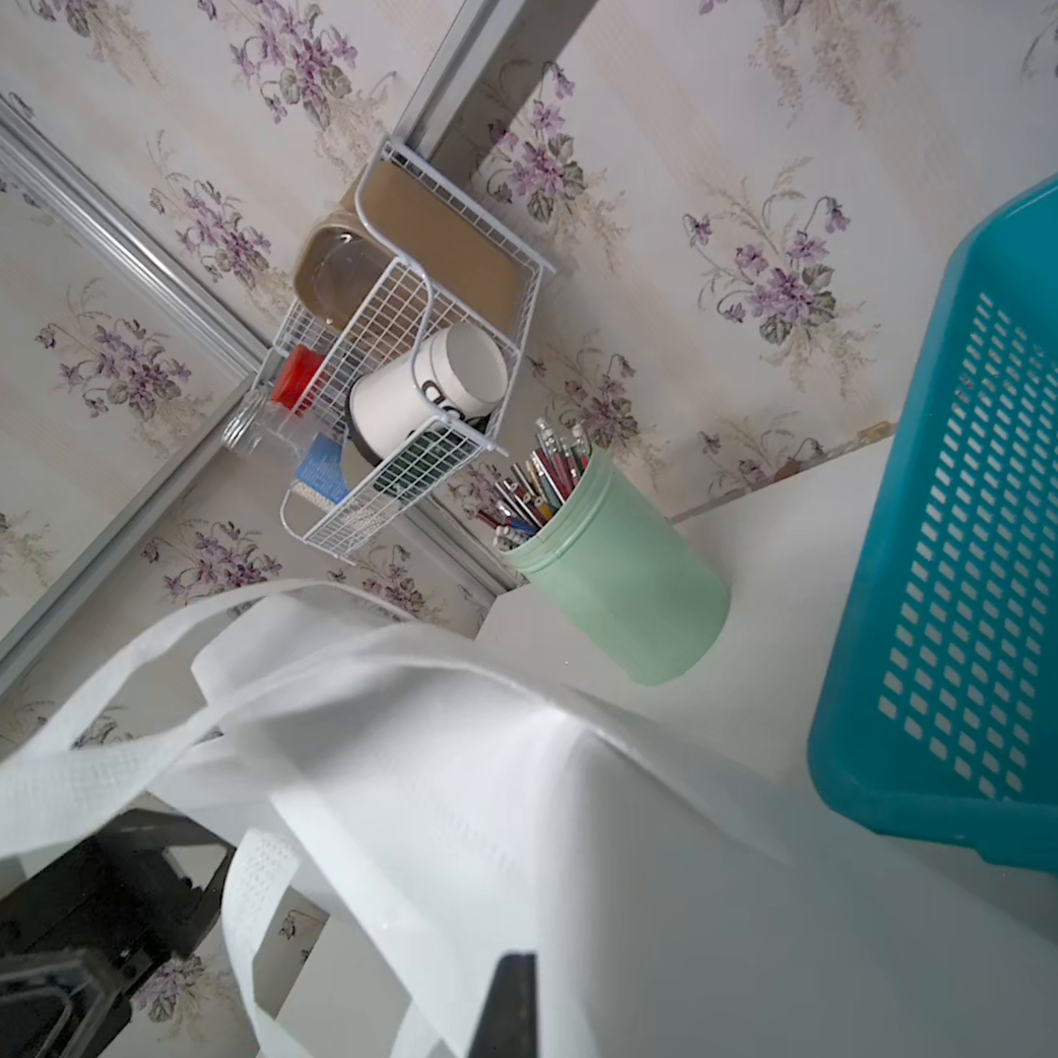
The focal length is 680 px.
A ruler laid along the pencil cup would read about 15 centimeters.
The width across the pencil cup works out to 10 centimeters.
The camera is separated from the pencil cup by 48 centimeters.
